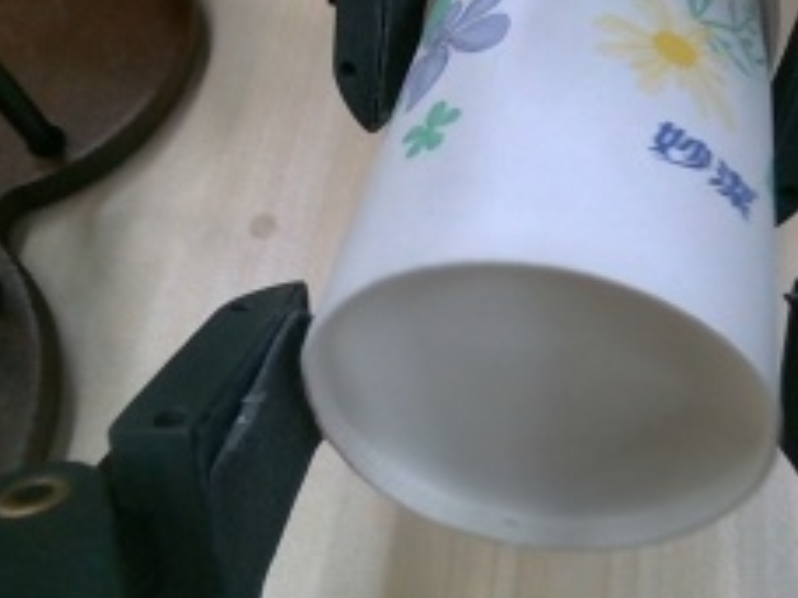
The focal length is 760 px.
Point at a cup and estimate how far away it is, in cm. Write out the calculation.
Pixel: (540, 365)
Endpoints: (362, 204), (771, 204)
Apparent size = 771 − 362 = 409 px
Physical size ≈ 4.7 cm
Distance from the camera = focal length × physical size / apparent size = 760 × 4.7 / 409 = 8.7 cm
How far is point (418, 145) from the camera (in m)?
0.086
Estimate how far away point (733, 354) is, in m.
0.073
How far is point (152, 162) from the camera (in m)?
0.185
